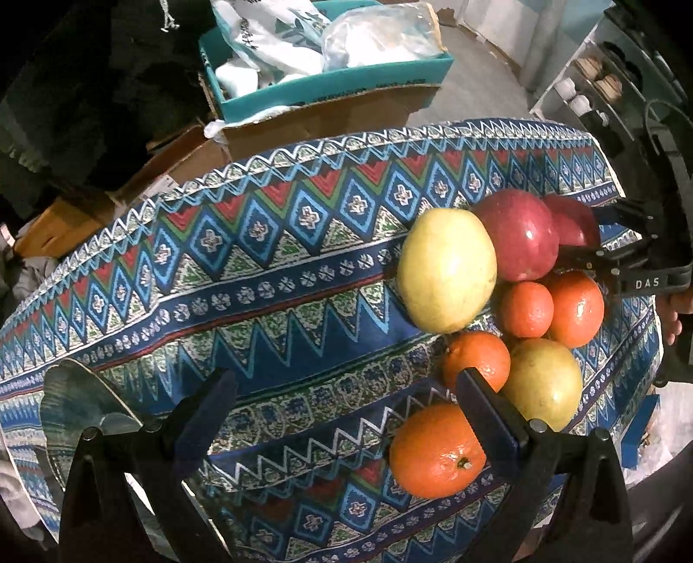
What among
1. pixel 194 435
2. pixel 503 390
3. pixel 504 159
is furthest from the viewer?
pixel 504 159

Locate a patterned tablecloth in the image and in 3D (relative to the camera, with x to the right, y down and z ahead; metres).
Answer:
(277, 277), at (-0.044, -0.009, 0.170)

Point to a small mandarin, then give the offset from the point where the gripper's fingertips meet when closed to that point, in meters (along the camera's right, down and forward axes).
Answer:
[526, 309], offset (0.132, -0.022, 0.029)

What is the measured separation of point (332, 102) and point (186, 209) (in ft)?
0.803

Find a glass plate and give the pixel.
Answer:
(74, 403)

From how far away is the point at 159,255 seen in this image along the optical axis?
5.73 inches

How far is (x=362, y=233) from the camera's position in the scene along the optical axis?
0.611ft

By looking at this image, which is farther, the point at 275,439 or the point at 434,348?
the point at 434,348

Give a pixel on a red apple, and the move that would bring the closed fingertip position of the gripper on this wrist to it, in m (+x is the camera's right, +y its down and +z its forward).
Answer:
(520, 234), offset (0.116, -0.073, 0.015)

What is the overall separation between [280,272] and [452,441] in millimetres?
148

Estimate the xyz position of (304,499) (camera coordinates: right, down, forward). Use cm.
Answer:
(-2.7, 13.8, 13.6)

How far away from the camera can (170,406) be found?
14.7 cm

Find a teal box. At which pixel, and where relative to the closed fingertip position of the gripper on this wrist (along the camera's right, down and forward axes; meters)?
[329, 82], offset (-0.018, -0.288, 0.118)

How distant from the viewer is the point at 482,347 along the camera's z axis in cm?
14.8

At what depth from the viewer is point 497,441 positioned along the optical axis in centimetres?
6.8

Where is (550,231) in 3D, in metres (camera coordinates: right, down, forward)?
(0.142, -0.042, 0.139)

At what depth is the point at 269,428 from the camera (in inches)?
5.68

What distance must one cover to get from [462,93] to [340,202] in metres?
0.992

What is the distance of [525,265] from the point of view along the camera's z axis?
5.97 inches

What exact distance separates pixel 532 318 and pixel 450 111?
85.9 centimetres

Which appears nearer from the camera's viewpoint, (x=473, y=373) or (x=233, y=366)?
(x=473, y=373)

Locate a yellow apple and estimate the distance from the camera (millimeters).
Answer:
(446, 269), 138 millimeters

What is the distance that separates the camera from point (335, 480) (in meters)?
0.146
